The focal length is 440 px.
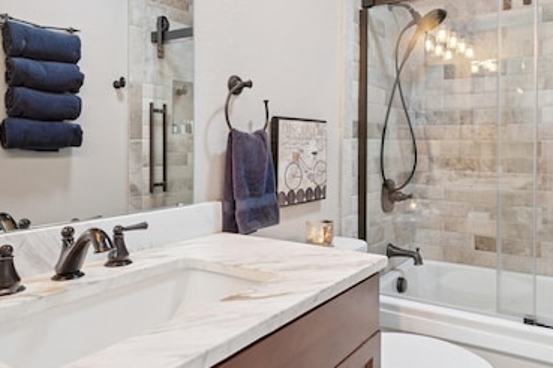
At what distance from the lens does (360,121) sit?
2.35m

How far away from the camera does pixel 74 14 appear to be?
46.5 inches

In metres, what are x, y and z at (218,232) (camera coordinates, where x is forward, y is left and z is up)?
(1.56, 0.18, -0.16)

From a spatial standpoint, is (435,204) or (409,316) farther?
(435,204)

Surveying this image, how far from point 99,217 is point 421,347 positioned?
45.9 inches

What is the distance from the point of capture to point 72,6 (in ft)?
3.84

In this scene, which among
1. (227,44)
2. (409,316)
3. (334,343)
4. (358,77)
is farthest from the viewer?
(358,77)

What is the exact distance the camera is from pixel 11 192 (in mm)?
1108

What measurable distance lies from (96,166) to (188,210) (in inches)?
12.3

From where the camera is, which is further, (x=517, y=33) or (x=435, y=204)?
(x=435, y=204)

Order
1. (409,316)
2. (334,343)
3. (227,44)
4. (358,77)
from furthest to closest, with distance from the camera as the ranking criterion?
1. (358,77)
2. (409,316)
3. (227,44)
4. (334,343)

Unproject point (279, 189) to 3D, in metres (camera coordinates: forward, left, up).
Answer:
(1.83, -0.02, -0.02)

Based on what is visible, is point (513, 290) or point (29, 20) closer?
point (29, 20)

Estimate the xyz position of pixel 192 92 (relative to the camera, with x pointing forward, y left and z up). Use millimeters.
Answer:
(1488, 259, 300)

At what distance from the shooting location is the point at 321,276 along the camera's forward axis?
1010 mm

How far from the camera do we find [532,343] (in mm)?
1622

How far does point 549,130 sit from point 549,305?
0.97 meters

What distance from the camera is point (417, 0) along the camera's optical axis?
2301 mm

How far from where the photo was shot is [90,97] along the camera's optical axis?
125 centimetres

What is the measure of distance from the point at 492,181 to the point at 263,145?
1.58m

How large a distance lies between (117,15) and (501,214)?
2088 millimetres

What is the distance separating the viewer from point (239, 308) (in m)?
0.83

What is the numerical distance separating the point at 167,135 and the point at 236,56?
0.41 meters
